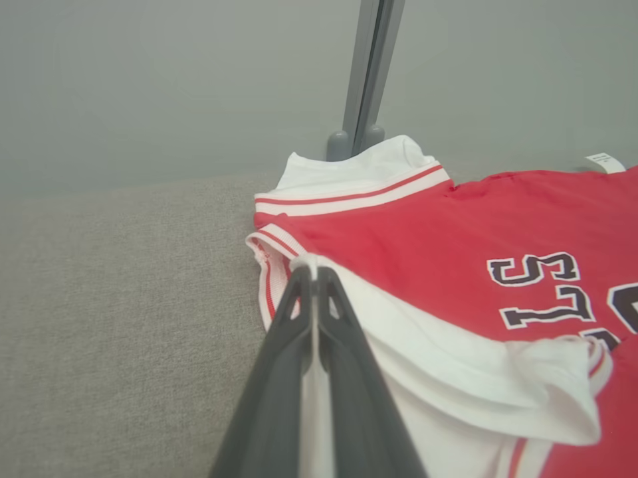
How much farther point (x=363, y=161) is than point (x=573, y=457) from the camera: 0.161 meters.
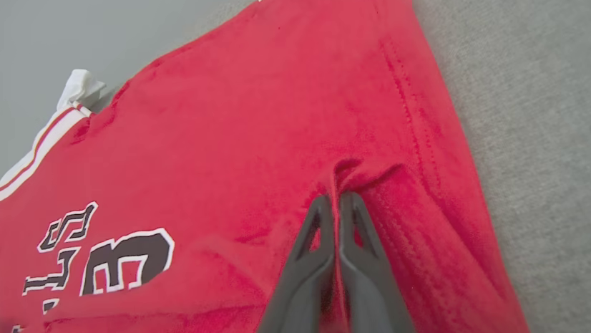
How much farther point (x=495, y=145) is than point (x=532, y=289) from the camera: 0.021 meters.
